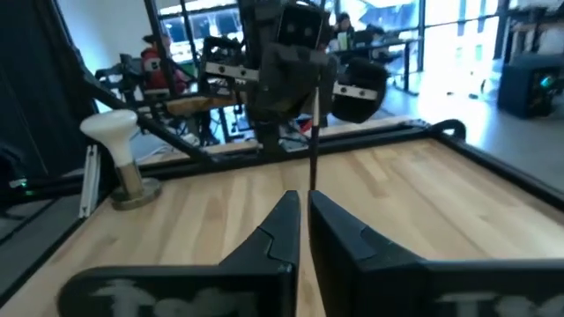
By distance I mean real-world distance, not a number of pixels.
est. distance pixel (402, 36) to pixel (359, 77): 458.9 cm
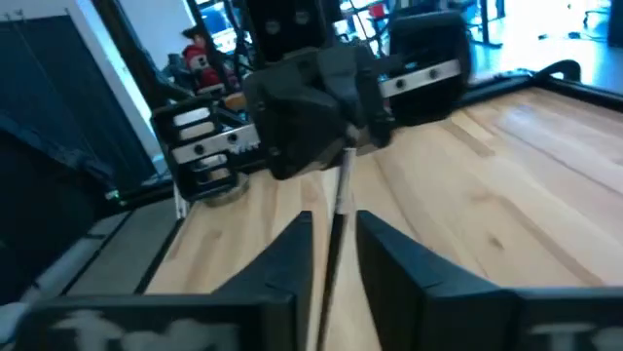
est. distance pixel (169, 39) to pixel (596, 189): 416.7 cm
